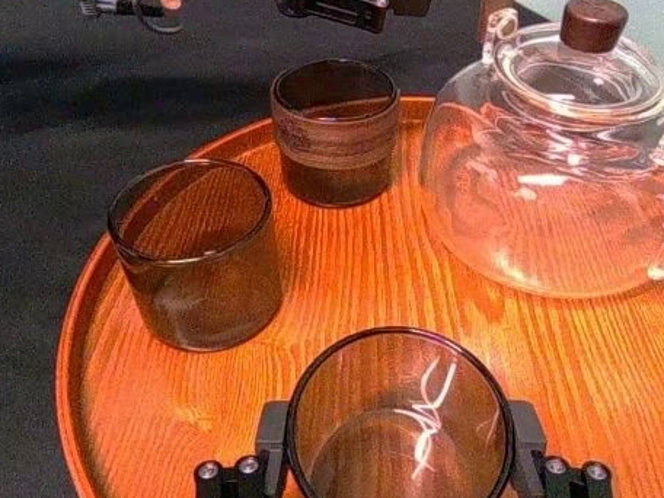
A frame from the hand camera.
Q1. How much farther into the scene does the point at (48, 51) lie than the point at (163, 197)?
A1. 230 millimeters

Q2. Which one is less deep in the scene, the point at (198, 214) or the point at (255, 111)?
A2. the point at (198, 214)

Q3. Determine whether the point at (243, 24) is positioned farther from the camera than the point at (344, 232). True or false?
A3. true

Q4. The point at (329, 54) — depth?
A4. 487 millimeters

